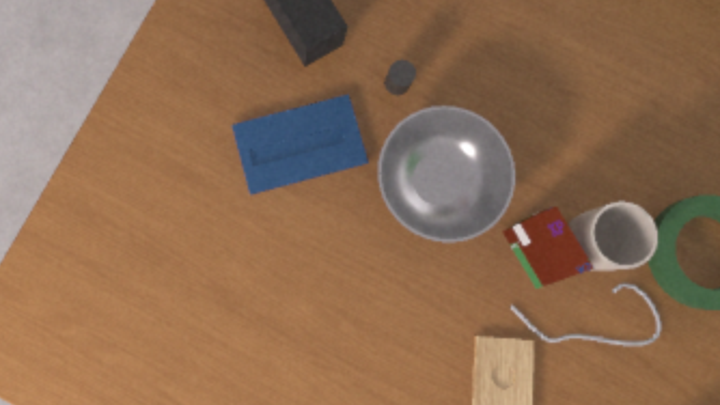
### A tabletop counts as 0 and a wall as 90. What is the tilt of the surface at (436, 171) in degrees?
0

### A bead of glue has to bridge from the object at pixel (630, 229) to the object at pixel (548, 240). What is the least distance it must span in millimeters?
8

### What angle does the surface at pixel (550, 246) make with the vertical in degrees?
24

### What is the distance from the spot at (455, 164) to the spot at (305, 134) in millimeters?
162

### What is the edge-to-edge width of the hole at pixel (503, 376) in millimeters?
23

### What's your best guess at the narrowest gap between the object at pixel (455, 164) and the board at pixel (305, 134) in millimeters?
22

